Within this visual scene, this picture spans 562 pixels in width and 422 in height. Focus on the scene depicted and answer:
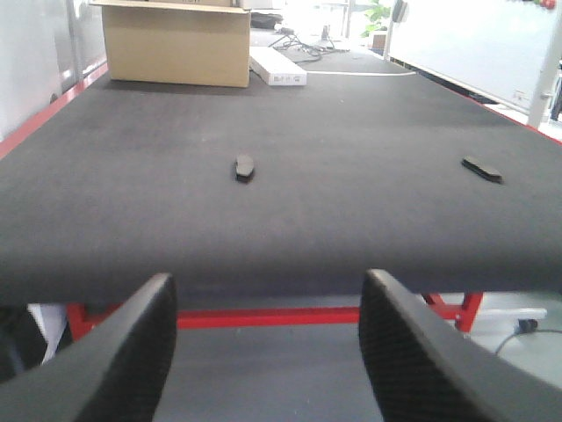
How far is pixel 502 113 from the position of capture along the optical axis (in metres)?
1.372

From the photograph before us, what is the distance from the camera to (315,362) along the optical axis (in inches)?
50.28

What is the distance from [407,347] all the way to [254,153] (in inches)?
22.04

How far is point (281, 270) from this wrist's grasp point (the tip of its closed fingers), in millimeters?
452

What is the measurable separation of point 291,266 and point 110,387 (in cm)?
50.4

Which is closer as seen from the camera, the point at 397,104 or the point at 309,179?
the point at 309,179

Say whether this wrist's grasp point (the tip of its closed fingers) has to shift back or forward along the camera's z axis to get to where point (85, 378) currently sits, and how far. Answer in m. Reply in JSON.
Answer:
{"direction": "back", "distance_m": 0.050}

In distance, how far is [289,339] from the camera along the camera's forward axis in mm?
1346

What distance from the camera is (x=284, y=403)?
1144mm

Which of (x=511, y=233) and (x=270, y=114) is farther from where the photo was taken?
(x=270, y=114)

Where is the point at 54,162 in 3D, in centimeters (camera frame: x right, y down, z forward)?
(-40.7, -5.6, 81.4)

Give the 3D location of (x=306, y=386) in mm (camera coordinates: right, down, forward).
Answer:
(93, 534, 1199)

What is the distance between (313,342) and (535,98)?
3.143 feet

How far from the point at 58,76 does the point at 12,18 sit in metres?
0.285

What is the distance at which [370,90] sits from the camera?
1.561 meters

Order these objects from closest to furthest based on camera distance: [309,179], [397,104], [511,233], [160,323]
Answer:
[160,323] < [511,233] < [309,179] < [397,104]

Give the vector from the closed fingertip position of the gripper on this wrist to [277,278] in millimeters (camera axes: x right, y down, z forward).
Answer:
(7, 82, 444)

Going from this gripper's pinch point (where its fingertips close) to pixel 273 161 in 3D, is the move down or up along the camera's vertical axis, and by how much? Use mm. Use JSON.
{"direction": "up", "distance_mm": 74}

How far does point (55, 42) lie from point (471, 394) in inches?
58.16

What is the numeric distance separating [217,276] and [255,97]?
2.969 ft

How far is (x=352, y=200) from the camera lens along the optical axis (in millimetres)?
745

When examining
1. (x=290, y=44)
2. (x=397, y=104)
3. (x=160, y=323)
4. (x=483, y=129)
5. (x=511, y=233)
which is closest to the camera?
(x=160, y=323)

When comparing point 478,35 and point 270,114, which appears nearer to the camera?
point 270,114

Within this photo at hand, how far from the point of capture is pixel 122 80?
4.756 ft

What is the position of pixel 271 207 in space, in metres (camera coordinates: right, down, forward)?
(-0.001, 0.024, 0.658)

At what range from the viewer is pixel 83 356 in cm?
8.1

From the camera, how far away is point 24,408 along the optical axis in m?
0.061
